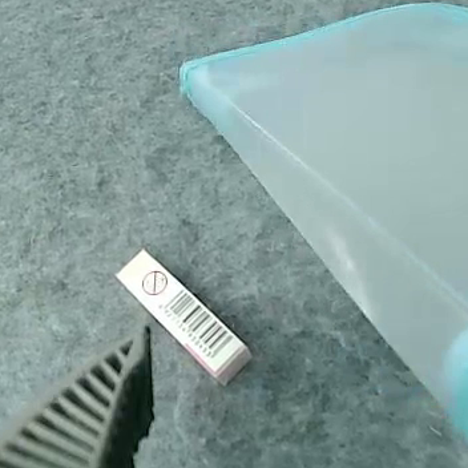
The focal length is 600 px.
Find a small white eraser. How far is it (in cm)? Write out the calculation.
Pixel: (186, 317)
Edge pixels: (169, 331), (200, 300)
Size in the image = √((200 - 169)² + (331 - 300)²) = 44 px
Actual size ≈ 1.7 cm
Depth = focal length · actual size / size in the image = 600 · 1.7 / 44 = 23.2 cm
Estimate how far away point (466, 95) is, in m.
0.233
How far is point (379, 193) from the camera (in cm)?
20.4
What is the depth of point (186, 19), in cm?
34.0
